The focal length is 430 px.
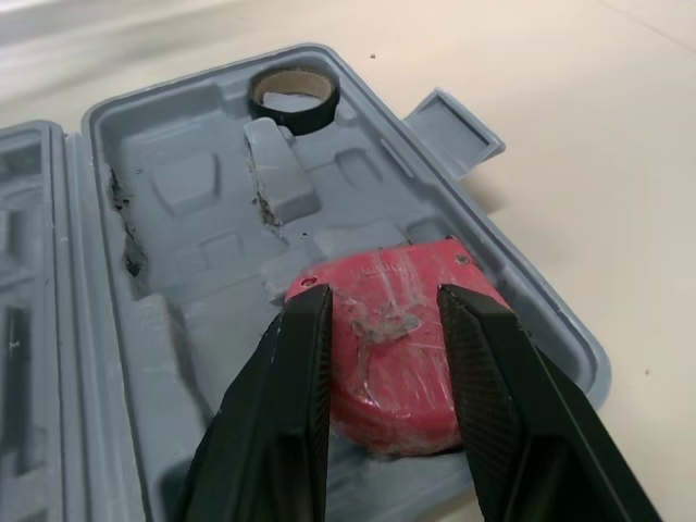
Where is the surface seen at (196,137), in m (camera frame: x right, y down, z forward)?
(-0.065, -0.056, 0.188)

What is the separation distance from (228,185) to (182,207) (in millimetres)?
20

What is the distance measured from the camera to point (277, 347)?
0.234 feet

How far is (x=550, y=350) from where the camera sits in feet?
0.36

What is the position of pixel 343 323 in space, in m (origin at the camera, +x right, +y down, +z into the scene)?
(0.000, 0.014, 0.097)

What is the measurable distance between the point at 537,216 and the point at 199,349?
0.416 feet

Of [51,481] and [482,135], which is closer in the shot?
[51,481]

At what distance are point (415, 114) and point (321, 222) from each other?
0.187 ft

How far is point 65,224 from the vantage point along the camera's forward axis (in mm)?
142

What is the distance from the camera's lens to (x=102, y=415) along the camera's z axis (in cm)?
10.2

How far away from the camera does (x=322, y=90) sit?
0.615ft

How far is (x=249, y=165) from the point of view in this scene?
17.1 cm

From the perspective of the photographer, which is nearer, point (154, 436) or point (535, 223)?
point (154, 436)

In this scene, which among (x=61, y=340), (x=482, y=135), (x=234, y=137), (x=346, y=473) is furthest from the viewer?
(x=234, y=137)

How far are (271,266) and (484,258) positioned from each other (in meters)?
0.07

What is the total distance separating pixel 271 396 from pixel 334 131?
13.9 centimetres

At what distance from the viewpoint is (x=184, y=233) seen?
0.15m

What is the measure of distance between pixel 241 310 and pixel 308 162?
6.8cm

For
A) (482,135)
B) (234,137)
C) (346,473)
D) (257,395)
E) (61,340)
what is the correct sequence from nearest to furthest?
(257,395)
(346,473)
(61,340)
(482,135)
(234,137)

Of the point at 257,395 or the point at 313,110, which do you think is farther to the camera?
the point at 313,110

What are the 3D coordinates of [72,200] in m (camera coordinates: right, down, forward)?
(-0.097, -0.023, 0.151)

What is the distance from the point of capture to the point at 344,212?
0.499ft

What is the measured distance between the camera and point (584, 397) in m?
0.06
